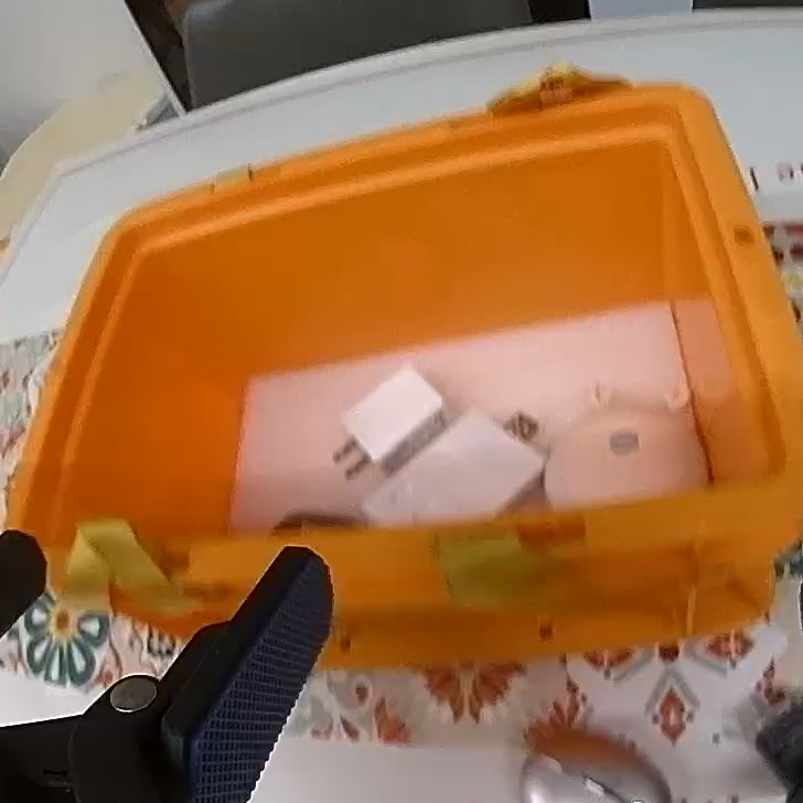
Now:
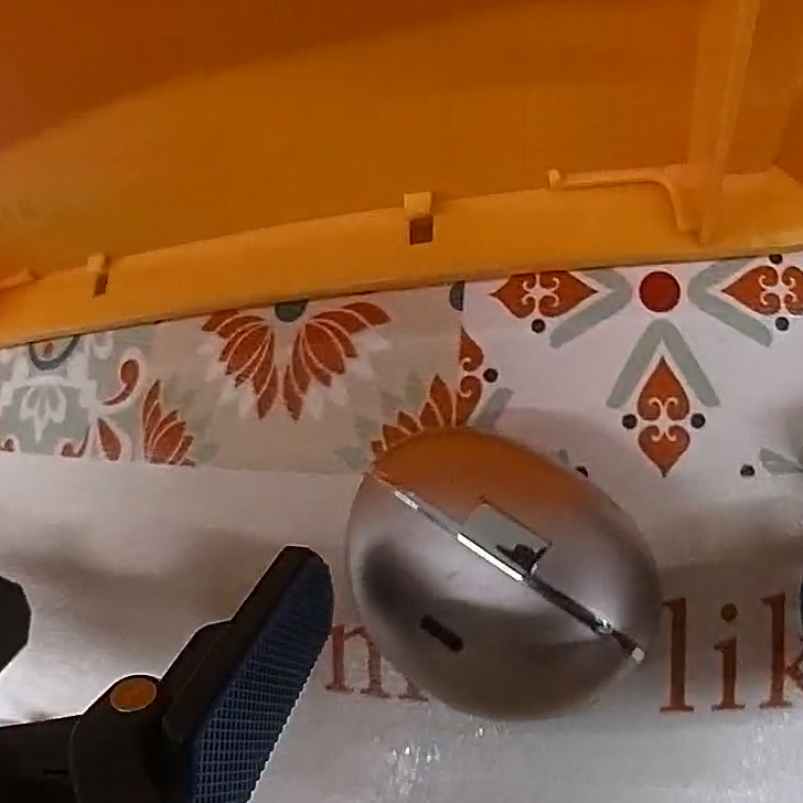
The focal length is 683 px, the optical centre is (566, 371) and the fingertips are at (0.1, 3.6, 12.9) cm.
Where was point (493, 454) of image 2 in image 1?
[586, 737]
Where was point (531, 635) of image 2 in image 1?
out of view
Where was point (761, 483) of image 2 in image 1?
[723, 743]
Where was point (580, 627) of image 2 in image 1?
out of view
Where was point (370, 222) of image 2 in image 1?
[516, 624]
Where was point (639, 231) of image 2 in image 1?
[657, 627]
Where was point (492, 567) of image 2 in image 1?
[591, 790]
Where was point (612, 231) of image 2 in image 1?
[643, 628]
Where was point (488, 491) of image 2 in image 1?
[583, 754]
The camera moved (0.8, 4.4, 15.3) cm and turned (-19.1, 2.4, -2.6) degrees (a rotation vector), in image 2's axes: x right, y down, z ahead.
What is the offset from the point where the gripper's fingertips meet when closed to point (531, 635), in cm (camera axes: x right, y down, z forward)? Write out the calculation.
In image 1: out of view, so can't triangulate
Depth ≈ 11.0 cm
Right of the camera ≈ -0.6 cm
Down from the camera ≈ 4.5 cm
Offset = (right, down, depth) − fingertips = (-0.6, 4.5, 11.0) − (0.1, 3.6, 12.9) = (-0.7, 0.9, -1.9) cm
Between the fingers? yes
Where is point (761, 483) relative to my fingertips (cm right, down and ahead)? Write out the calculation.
In image 1: (723, 743)
Lens distortion: too large to triangulate
Depth ≈ 14.2 cm
Right of the camera ≈ 4.2 cm
Down from the camera ≈ 2.4 cm
Offset = (right, down, depth) − fingertips = (4.2, 2.4, 14.2) − (0.1, 3.6, 12.9) = (4.1, -1.2, 1.3) cm
Between the fingers? no
